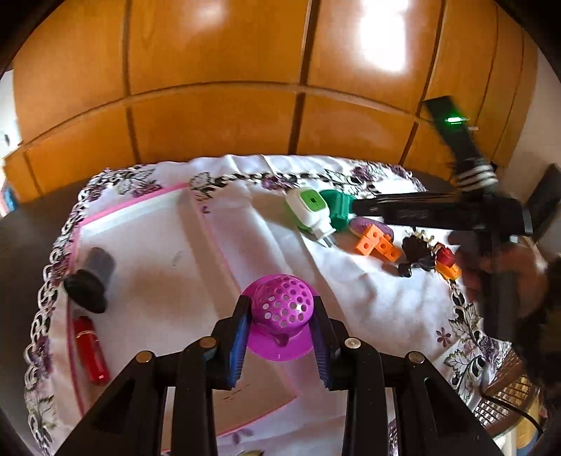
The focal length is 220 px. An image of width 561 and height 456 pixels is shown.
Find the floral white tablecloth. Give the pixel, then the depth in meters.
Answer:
(351, 290), 0.241 meters

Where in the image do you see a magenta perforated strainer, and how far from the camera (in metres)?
(281, 308), 0.099 metres

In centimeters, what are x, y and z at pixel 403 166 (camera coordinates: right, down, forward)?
(42.3, -27.0, 60.9)

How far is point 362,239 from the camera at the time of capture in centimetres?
27.2

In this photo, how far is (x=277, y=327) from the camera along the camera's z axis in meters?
0.096

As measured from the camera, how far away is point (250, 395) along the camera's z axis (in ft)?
0.488

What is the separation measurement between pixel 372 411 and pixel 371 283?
0.754 ft

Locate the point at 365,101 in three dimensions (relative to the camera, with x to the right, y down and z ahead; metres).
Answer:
(0.224, -0.370, 0.430)

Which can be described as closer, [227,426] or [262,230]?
[227,426]

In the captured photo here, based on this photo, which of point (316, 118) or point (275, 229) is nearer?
point (275, 229)

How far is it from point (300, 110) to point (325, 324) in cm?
48.8

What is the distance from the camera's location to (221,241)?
0.263 m

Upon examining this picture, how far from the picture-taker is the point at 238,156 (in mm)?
426

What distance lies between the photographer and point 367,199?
20.3 cm

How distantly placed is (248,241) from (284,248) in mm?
45

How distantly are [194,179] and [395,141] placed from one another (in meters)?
0.575

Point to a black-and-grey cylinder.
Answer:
[90,281]

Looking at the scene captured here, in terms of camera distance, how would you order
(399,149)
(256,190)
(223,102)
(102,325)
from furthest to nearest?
(399,149), (223,102), (256,190), (102,325)

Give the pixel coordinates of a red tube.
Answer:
[89, 347]

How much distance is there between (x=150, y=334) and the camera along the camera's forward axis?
0.170 meters

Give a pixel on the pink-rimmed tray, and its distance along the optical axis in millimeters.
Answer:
[207,231], 233 millimeters

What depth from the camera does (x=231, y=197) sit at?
324mm
